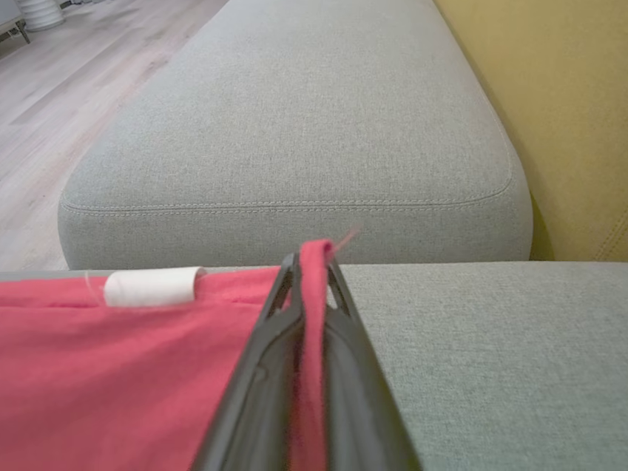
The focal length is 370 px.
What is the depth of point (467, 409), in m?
0.18
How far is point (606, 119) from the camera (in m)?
0.32
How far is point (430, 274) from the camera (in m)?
0.26
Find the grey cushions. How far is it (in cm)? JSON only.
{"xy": [312, 109], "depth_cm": 43.4}
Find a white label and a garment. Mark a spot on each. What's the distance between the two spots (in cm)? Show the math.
White label: at (151, 286), depth ≈ 18.6 cm
Garment: at (15, 375), depth ≈ 16.4 cm
Difference in the image plane ≈ 6.7 cm
Depth difference = 18.6 − 16.4 = 2.2 cm
Straight-line distance = √(difference in the image plane² + depth difference²) = √(6.7² + 2.2²) = 7.1 cm
